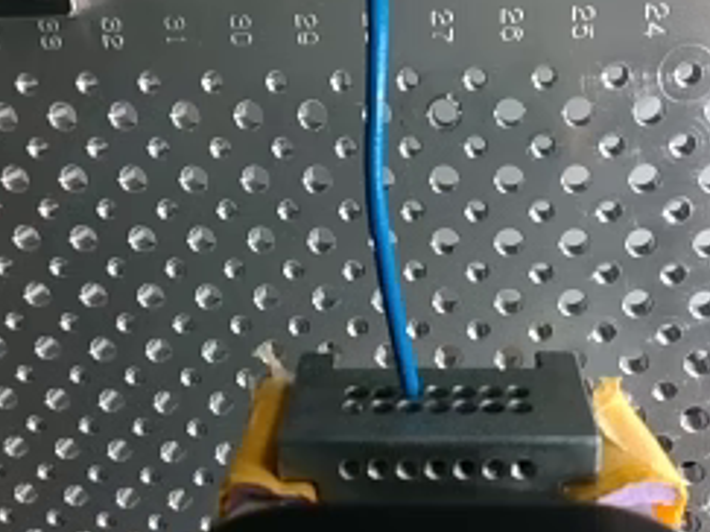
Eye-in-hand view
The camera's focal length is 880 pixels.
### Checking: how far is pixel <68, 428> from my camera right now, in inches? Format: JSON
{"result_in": 12.8}

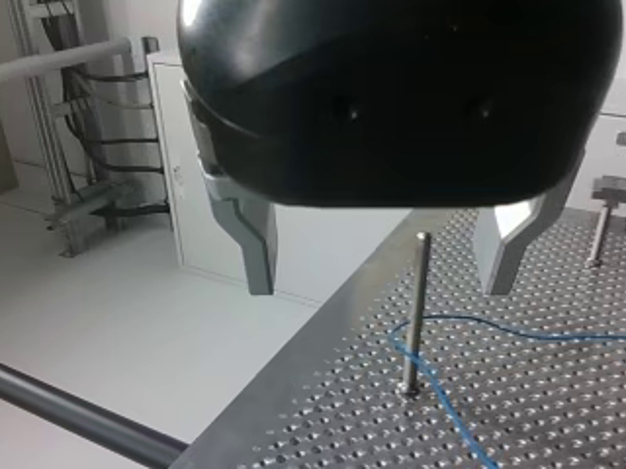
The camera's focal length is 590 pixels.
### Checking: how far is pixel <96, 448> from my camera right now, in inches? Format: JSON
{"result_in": 53.2}

